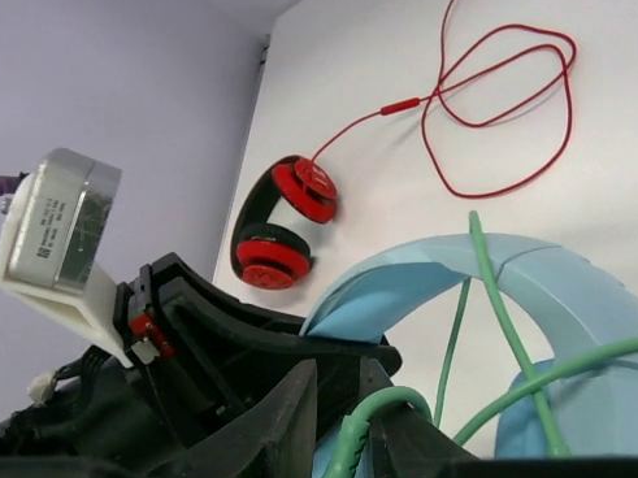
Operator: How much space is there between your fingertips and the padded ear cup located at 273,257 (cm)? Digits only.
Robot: 43.9
